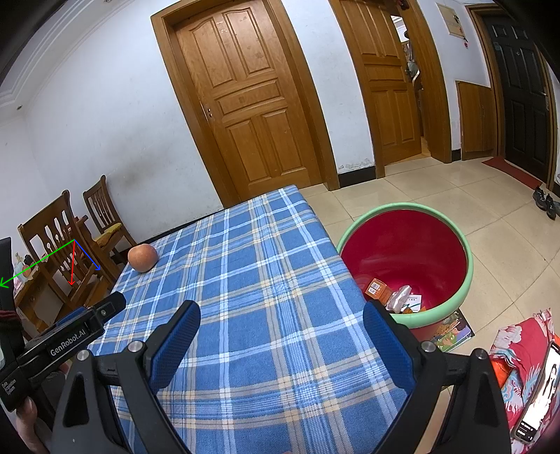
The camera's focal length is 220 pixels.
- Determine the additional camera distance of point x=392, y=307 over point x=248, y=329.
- 186 mm more distance.
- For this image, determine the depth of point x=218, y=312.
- The depth is 286 mm.
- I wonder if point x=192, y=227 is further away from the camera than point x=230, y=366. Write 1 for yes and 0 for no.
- 1
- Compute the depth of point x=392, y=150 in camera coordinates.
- Point x=392, y=150 sits about 1808 mm away.
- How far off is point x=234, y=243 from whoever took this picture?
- About 418 mm from the camera.
